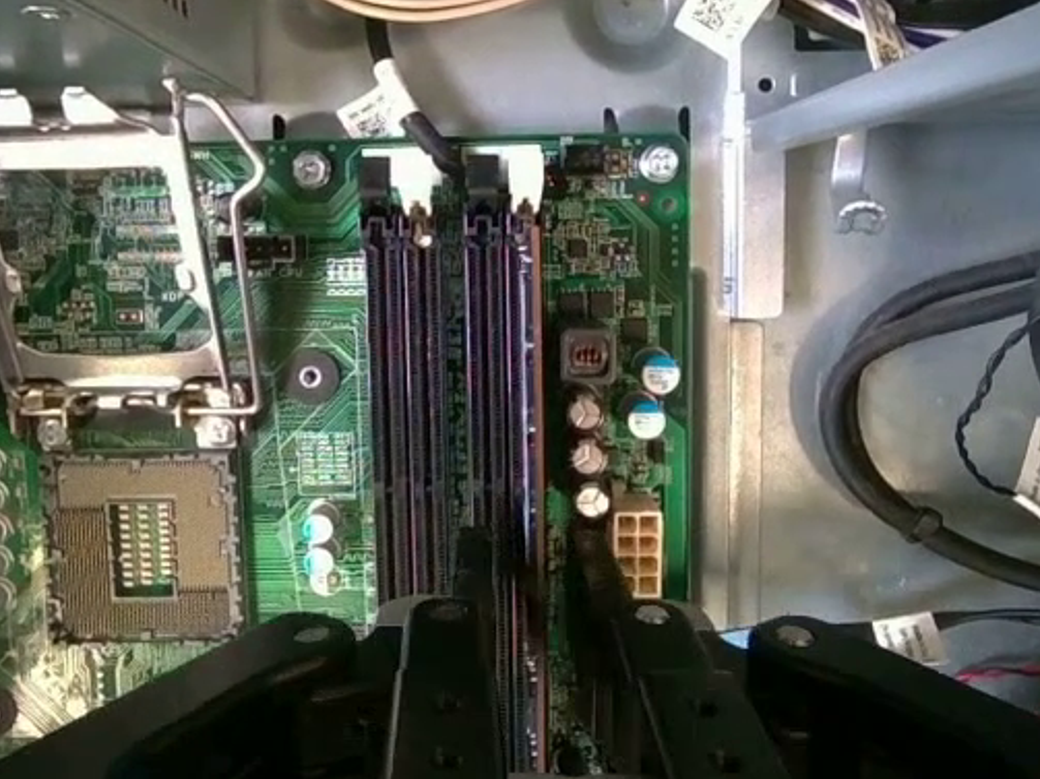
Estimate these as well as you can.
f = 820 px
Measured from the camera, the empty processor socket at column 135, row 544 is 0.18 meters away.
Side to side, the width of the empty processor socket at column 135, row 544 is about 0.04 meters.
